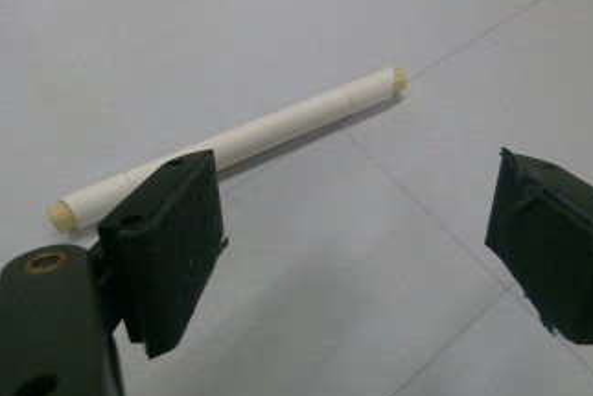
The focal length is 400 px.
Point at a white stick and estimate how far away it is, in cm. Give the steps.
Position in the image: (244, 146)
Edges: (221, 133), (233, 164)
Span in the image = √((233 - 221)² + (164 - 133)²) = 33 px
Actual span ≈ 1.3 cm
Depth = focal length × actual span / span in the image = 400 × 1.3 / 33 = 15.8 cm
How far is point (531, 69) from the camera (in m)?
0.188
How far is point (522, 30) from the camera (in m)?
0.201
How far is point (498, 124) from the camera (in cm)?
17.1
